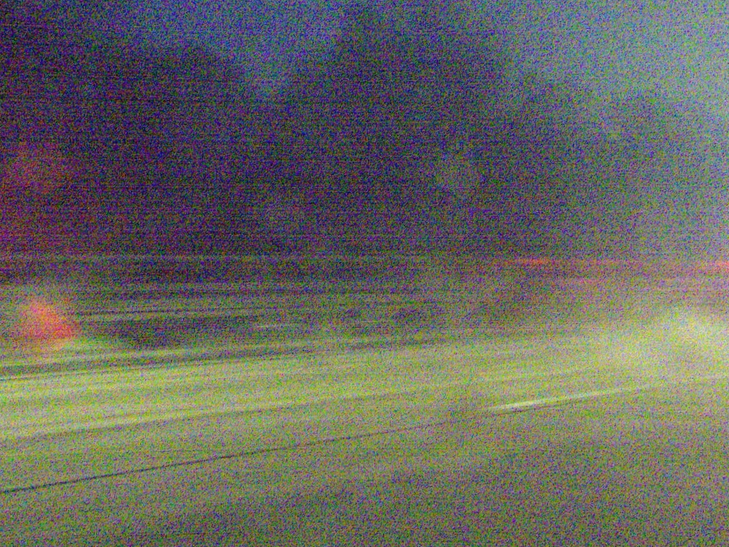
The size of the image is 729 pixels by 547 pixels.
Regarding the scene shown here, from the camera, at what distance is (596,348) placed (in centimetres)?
926

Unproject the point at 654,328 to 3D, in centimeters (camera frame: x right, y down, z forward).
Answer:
(547, 100, 1157)

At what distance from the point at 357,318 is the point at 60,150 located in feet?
170

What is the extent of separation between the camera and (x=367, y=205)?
43.2m

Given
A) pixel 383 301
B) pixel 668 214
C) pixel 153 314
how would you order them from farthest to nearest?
pixel 668 214
pixel 383 301
pixel 153 314

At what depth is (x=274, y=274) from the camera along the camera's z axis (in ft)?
41.5

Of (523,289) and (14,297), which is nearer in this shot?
(14,297)

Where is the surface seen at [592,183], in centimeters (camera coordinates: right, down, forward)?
(1889, -717, 5047)

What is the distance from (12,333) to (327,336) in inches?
176

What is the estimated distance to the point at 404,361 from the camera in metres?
7.98

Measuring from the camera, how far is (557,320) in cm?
1274

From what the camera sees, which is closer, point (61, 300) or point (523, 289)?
point (61, 300)

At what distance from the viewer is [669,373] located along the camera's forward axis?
7506 millimetres

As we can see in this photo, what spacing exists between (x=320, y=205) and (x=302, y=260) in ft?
96.8

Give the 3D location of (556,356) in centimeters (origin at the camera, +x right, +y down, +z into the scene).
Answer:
(270, 112, 864)

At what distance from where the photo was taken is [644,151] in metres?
62.0

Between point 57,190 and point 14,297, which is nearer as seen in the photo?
point 14,297

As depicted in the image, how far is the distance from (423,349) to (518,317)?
165 inches

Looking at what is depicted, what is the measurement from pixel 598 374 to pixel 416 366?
2153 millimetres

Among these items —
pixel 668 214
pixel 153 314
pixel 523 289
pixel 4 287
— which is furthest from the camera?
pixel 668 214

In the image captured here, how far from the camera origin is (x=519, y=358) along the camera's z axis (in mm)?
8284

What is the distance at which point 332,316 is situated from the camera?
1116 centimetres

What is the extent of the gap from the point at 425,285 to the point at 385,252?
1.71 m
